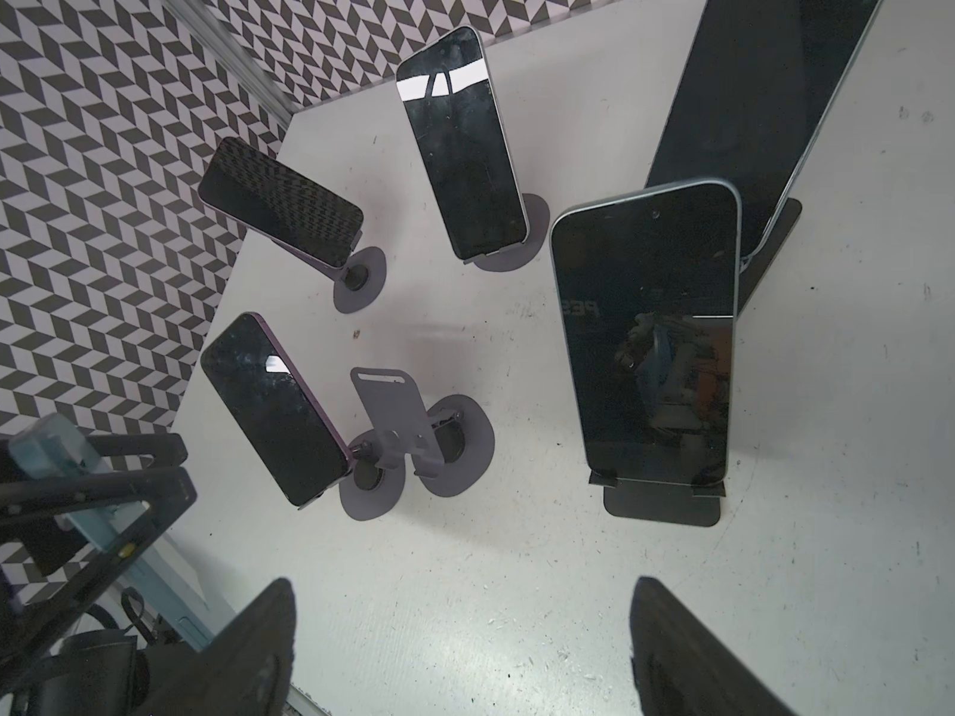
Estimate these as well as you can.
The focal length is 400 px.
For someone behind the camera facing the same way, is the dark phone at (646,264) on their left-hand side?
No.
To drop the dark phone out of the shot soonest, which way should the camera pan, right or left?
Left.
